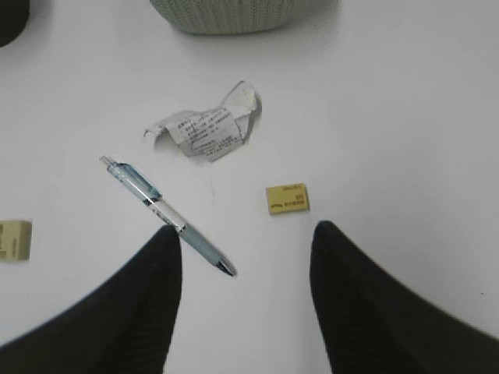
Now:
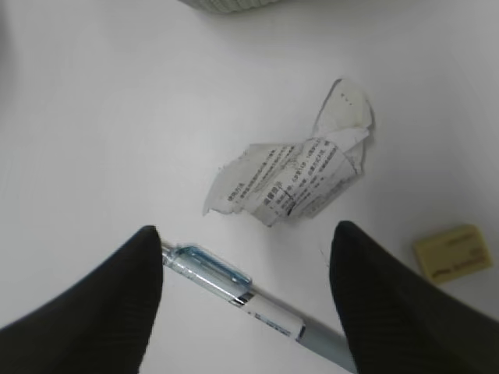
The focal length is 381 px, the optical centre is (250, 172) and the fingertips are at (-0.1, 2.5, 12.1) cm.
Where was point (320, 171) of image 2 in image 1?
[216, 122]
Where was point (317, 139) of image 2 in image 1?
[220, 107]
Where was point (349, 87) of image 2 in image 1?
[248, 87]
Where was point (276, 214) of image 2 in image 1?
[183, 138]
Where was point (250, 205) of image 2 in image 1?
[169, 126]
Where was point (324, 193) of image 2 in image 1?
[218, 140]
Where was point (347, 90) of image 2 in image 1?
[246, 88]
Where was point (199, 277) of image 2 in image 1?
[127, 181]
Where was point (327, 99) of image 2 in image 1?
[233, 90]
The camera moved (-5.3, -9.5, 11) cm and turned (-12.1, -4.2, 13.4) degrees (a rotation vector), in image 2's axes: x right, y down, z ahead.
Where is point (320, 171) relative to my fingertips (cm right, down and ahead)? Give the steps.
Match in image 1: (216, 122)
Lens distortion: small
Without the rotation = (216, 122) rotated by (12.1, 4.2, -13.4) degrees = (222, 44)
Disparity in y = 44 - 171 = -127 px
Pixels from centre = 44 - 172 = -128 px
Depth = (focal length · move down - pixels from centre · move ahead) / disparity = (381 · (-9.5) - (-128) · 11) / (-127) = (-3619.5 - (-1408)) / (-127) = -2211.5 / (-127) = 17.4 cm
Right of the camera = (x - centre x) · depth / focal length = (320 - 250) · 17.4 / 381 = 3.2 cm
Down from the camera = (y - centre y) · depth / focal length = (171 - 172) · 17.4 / 381 = 0.0 cm
Offset = (right, down, depth) - fingertips = (3.2, 0.0, 17.4) - (-0.1, 2.5, 12.1) = (3.3, -2.5, 5.3) cm
Between the fingers? no
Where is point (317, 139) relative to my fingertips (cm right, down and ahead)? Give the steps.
Match in image 1: (220, 107)
Lens distortion: small
Without the rotation = (220, 107) rotated by (12.1, 4.2, -13.4) degrees = (222, 27)
Disparity in y = 27 - 139 = -112 px
Pixels from centre = 27 - 172 = -145 px
Depth = (focal length · move down - pixels from centre · move ahead) / disparity = (381 · (-9.5) - (-145) · 11) / (-112) = (-3619.5 - (-1595)) / (-112) = -2024.5 / (-112) = 18.1 cm
Right of the camera = (x - centre x) · depth / focal length = (317 - 250) · 18.1 / 381 = 3.2 cm
Down from the camera = (y - centre y) · depth / focal length = (139 - 172) · 18.1 / 381 = -1.6 cm
Offset = (right, down, depth) - fingertips = (3.2, -1.6, 18.1) - (-0.1, 2.5, 12.1) = (3.3, -4.1, 6.0) cm
Between the fingers? no
